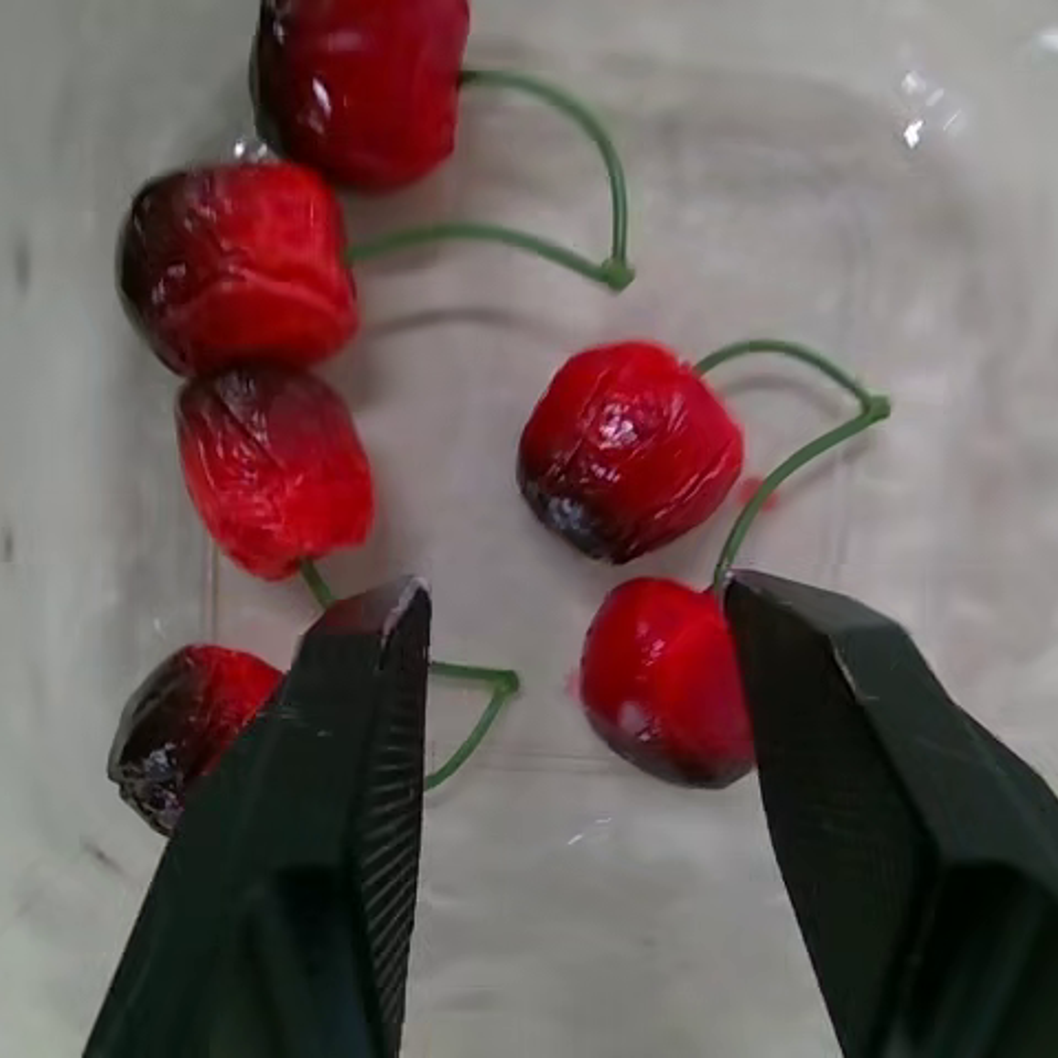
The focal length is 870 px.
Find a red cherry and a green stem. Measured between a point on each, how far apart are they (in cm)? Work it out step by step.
Red cherry: pixel (662, 684), depth ≈ 12.9 cm
Green stem: pixel (871, 402), depth ≈ 13.4 cm
Offset across the image ≈ 5.5 cm
Depth offset = 13.4 − 12.9 = 0.5 cm
Total distance = √(offset across the image² + depth offset²) = √(5.5² + 0.5²) = 5.5 cm
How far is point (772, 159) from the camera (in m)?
0.13
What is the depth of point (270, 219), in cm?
11.9
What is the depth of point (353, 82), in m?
0.12
